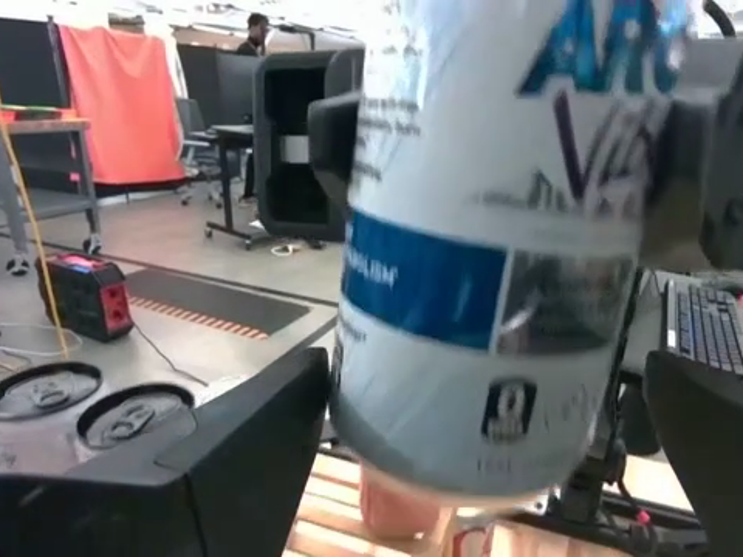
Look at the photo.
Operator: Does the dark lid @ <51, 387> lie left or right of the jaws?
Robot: left
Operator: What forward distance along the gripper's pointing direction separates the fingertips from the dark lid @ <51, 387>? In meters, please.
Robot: 0.141 meters
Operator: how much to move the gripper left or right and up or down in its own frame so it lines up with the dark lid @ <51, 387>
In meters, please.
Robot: left by 0.227 meters / down by 0.093 meters
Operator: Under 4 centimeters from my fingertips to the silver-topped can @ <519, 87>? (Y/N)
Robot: N
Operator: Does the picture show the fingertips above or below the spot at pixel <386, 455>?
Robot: above
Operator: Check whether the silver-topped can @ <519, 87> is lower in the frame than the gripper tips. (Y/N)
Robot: N
